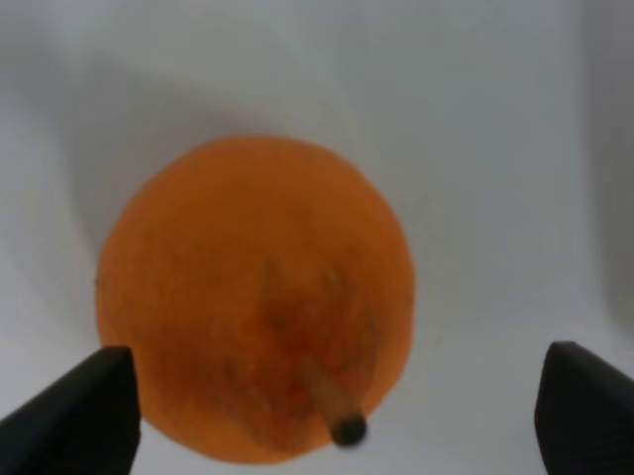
<question>How far into the scene is the point at [368, 35], counting from the camera? A rough figure will do. Tell me briefly.</question>
<answer>It's roughly 7 in from the lens.</answer>
<question>I'd like the distance from the camera to the point at [234, 89]. A rough figure will do. Tell me briefly.</question>
<answer>Its depth is about 7 in.</answer>
<question>How far is the point at [443, 364] from me, looking through this camera? A rough figure will do. Tell me briefly.</question>
<answer>Estimated at 8 in.</answer>
<question>What's the camera depth reading for the point at [9, 345]? A rough figure will do. Tell me briefly.</question>
<answer>7 in.</answer>
<question>What's the camera's distance to the point at [415, 373]? A rough figure will do. Tell me briefly.</question>
<answer>Maybe 8 in.</answer>
<question>What's the camera depth reading for the point at [328, 123]? A rough figure will do. Tell me briefly.</question>
<answer>That's 7 in.</answer>
<question>How far apart, point to point, are the point at [234, 89] and the point at [106, 442]? A rough figure will do. Tell me briefly.</question>
<answer>4 in or so.</answer>
